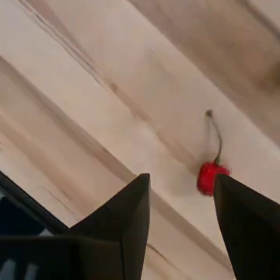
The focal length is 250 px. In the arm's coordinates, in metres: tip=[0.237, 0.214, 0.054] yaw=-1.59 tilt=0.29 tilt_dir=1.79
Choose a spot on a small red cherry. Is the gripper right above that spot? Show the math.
Small red cherry: pixel (207, 177)
Going straight down, the gripper lands at: (205, 132)
Offset right in the image ≈ 0.006 m
Offset up in the image ≈ -0.028 m
Image right, in the arm's axes = (cos(yaw), sin(yaw)) = (cos(-1.59), sin(-1.59)) = (-0.019, -1.000)
Image up, in the arm's axes = (-sin(yaw), cos(yaw)) = (1.000, -0.019)
Move = offset right × image right + offset up × image up = 0.006 × (-0.019, -1.000) + (-0.028) × (1.000, -0.019) = (-0.028, -0.005) m
Goal = tip + move = (0.237, 0.214) + (-0.028, -0.005) = (0.209, 0.209) m
Length of the move = √((-0.028)² + (-0.005)²) = 0.028 m
Lined up (within 0.02 m)? 0.028 ≥ 0.02, so no
